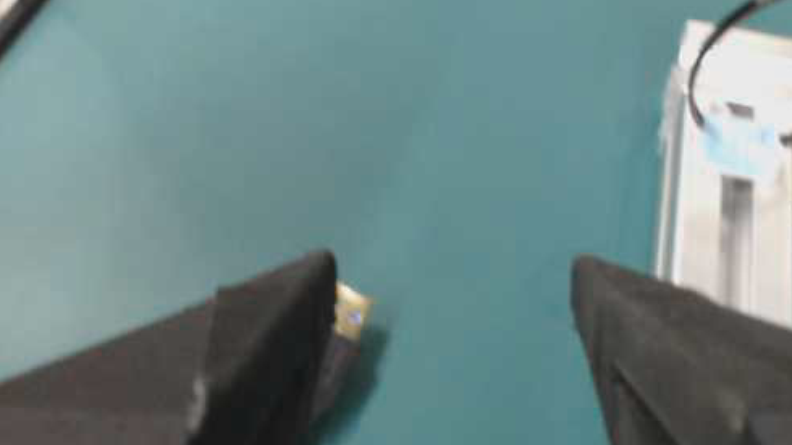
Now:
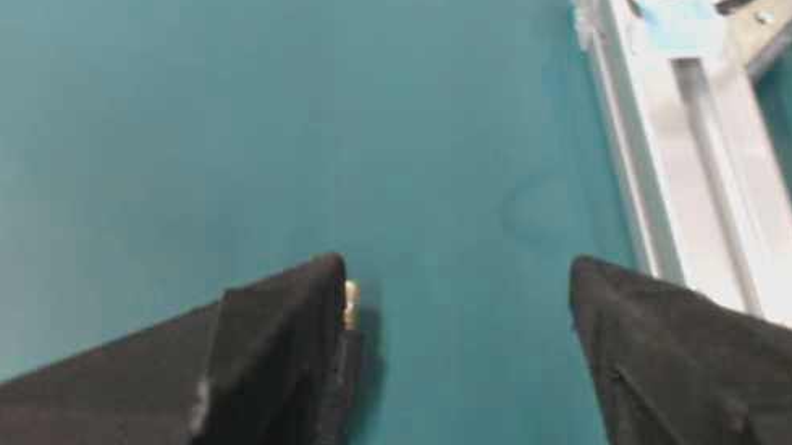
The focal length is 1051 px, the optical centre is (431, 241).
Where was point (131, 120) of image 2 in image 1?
[233, 117]
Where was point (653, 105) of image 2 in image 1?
[691, 210]
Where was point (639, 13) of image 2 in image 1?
[702, 125]
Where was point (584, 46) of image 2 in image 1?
[660, 152]
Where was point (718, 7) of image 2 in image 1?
[783, 139]
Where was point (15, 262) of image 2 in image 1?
[94, 209]
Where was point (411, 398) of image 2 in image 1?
[390, 418]
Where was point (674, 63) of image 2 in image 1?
[728, 181]
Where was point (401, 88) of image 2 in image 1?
[478, 148]
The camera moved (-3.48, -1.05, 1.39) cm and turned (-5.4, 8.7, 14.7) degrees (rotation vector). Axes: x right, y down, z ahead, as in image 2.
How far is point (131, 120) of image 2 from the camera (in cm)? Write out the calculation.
In image 1: (233, 117)
Lens distortion: small
With the camera's turn undone = (233, 117) rotated by (5.4, -8.7, -14.7) degrees = (19, 87)
Disparity in x = 19 - 131 = -112 px
Pixels from centre = 19 - 431 = -412 px
Depth = (focal length · move right - pixels from centre · move ahead) / disparity = (1051 · (-3.48) - (-412) · 1.39) / (-112) = (-3657.48 - (-572.68)) / (-112) = -3084.8 / (-112) = 27.5 cm
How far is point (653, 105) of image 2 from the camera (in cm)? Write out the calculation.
In image 1: (691, 210)
Lens distortion: small
With the camera's turn undone = (691, 210) rotated by (5.4, -8.7, -14.7) degrees = (501, 69)
Disparity in x = 501 - 653 = -152 px
Pixels from centre = 501 - 431 = 70 px
Depth = (focal length · move right - pixels from centre · move ahead) / disparity = (1051 · (-3.48) - 70 · 1.39) / (-152) = (-3657.48 - 97.3) / (-152) = -3754.78 / (-152) = 24.7 cm
